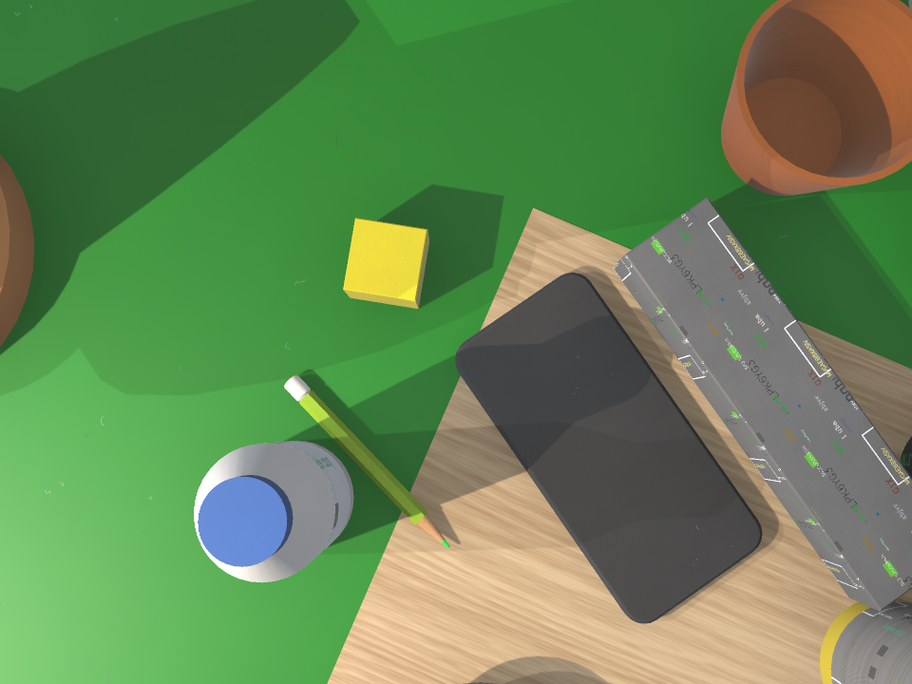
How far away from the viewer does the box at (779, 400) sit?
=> 45.3 centimetres
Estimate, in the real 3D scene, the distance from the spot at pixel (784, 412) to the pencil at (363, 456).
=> 18.1 centimetres
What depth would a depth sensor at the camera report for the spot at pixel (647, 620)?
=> 47.5 centimetres
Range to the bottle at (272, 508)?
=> 36.5 centimetres
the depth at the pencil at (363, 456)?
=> 48.1 centimetres
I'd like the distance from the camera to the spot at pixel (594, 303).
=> 48.5 centimetres
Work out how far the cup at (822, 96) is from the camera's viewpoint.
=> 49.7 centimetres
